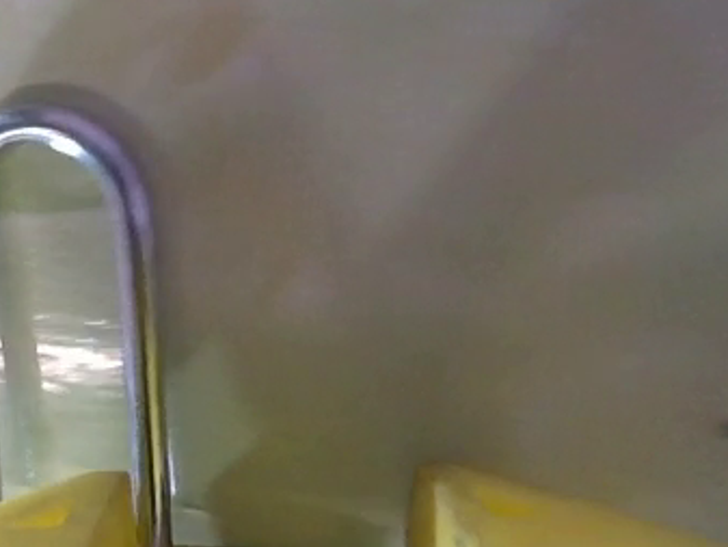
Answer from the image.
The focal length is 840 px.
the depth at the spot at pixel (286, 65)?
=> Around 81 mm
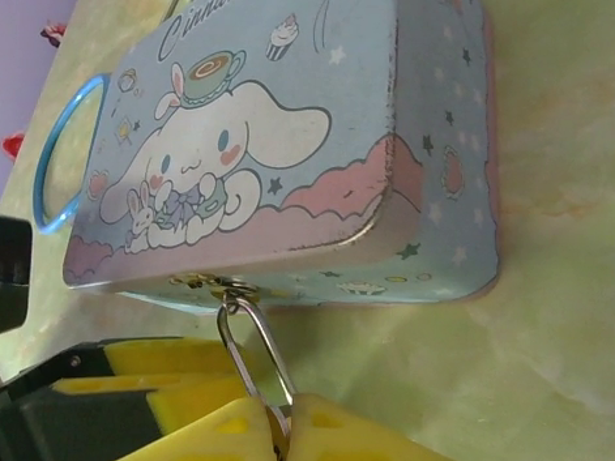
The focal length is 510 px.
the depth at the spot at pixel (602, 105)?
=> Around 171 mm
